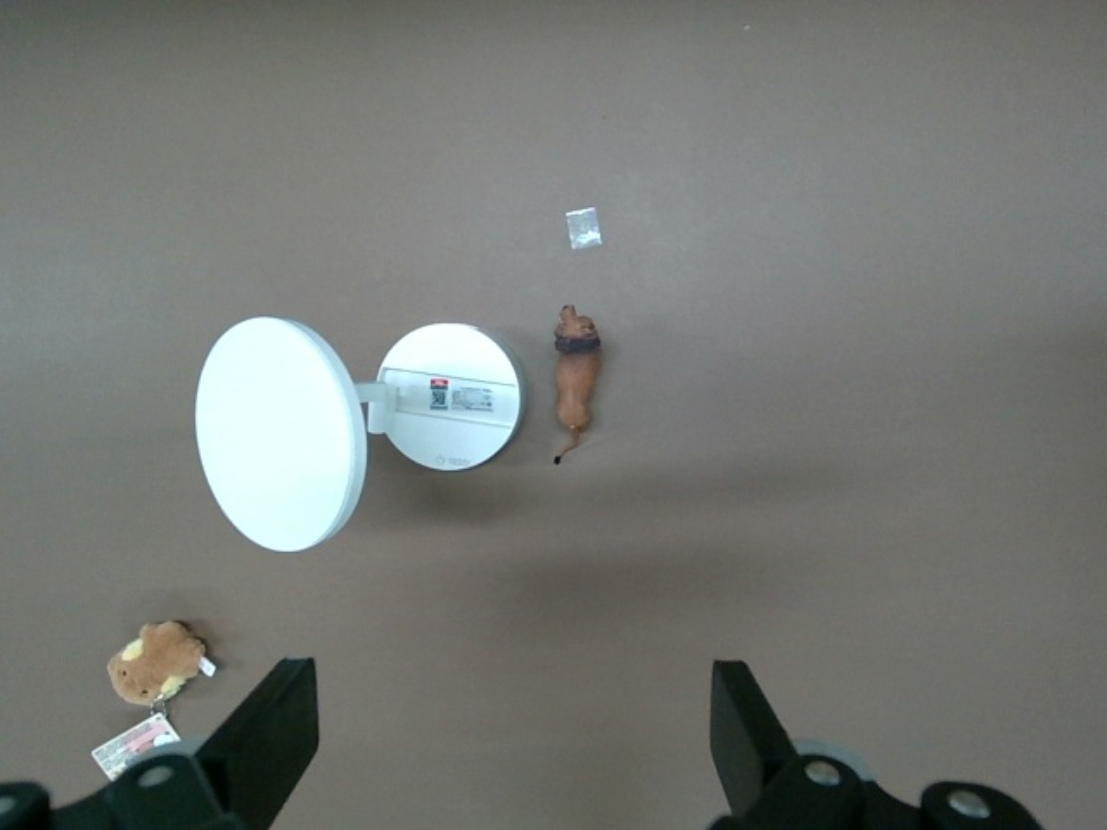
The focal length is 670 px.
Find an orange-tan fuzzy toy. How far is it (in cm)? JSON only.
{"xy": [575, 336], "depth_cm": 47.5}
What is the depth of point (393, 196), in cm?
54.9
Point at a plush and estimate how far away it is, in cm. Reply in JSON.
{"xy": [147, 673], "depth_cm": 59.3}
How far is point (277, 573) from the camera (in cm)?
60.1
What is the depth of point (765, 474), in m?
0.55
